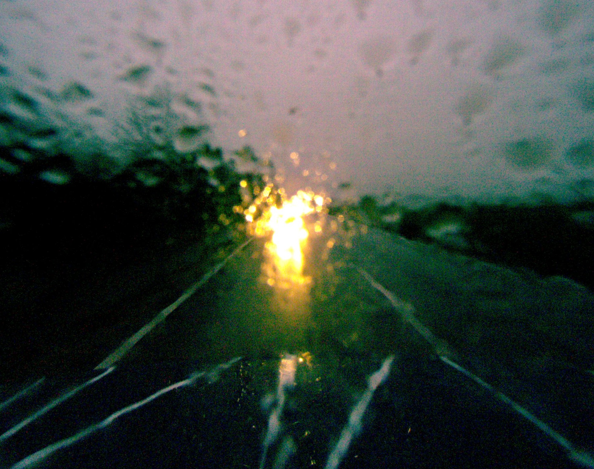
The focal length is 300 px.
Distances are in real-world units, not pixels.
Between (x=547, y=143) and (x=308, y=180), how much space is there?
1.74 meters

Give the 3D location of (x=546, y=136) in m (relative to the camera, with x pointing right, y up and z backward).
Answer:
(1.61, 0.63, -1.91)

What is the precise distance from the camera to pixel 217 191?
29420 millimetres

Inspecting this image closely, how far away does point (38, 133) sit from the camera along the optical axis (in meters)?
8.60

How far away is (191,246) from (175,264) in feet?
14.3

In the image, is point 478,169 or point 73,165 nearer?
point 478,169

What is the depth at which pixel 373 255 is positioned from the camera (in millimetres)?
9203

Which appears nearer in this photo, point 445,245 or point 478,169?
point 478,169

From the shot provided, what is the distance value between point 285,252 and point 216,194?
21.2 metres

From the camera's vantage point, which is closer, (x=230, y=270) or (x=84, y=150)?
(x=230, y=270)

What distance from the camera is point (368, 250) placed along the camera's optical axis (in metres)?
10.2

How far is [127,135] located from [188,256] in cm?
1796

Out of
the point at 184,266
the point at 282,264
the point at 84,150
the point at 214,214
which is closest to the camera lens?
the point at 282,264

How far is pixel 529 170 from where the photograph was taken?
2.20 metres

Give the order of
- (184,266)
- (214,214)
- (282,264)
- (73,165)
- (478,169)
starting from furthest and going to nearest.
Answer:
1. (214,214)
2. (73,165)
3. (184,266)
4. (282,264)
5. (478,169)

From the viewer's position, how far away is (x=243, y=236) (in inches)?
648

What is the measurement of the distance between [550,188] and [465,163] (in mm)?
632

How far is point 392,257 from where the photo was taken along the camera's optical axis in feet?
29.5

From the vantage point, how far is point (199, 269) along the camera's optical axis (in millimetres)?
8462

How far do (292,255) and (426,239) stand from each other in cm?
711

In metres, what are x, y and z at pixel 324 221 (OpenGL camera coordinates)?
(2.29, 1.16, -25.69)

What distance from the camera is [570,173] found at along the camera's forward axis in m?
2.02

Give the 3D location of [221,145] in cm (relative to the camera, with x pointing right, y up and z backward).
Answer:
(-661, 769, -2503)
